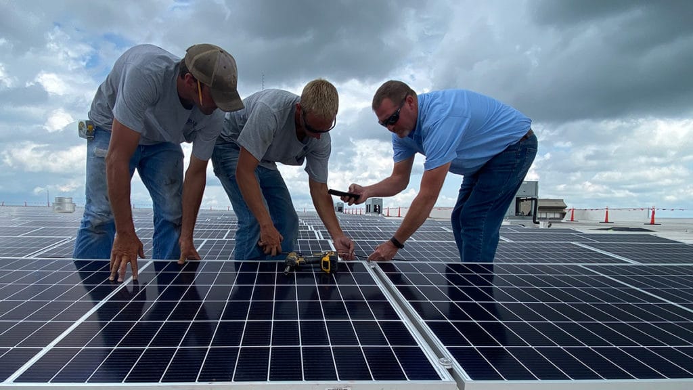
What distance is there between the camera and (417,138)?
4137 mm

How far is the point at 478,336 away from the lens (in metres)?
2.06

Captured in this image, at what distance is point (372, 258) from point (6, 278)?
2951mm

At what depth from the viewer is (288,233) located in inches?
190

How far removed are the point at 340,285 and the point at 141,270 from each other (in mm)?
1620

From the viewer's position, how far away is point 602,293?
9.64ft

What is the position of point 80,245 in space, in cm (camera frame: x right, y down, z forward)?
(-271, 51, 387)

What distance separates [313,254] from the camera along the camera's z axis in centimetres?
336

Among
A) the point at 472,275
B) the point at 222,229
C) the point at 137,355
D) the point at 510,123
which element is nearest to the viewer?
the point at 137,355

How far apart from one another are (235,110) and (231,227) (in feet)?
20.6

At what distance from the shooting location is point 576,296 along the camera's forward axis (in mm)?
2832

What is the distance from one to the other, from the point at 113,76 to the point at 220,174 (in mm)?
1554

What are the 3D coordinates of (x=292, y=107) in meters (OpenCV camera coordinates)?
(-0.56, -0.90, 3.92)

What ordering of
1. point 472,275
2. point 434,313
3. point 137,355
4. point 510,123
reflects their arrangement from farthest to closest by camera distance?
1. point 510,123
2. point 472,275
3. point 434,313
4. point 137,355

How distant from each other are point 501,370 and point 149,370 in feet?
5.09

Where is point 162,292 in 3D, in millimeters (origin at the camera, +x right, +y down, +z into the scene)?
(-1251, 666, 2584)

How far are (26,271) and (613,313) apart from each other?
14.4 feet

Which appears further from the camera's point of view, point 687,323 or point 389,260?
point 389,260

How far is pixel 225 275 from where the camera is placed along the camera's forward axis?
9.88 ft

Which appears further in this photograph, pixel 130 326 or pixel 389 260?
pixel 389 260

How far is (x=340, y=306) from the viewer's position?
2.39 meters

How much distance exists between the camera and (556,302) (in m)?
2.69

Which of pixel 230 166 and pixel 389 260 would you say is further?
pixel 230 166
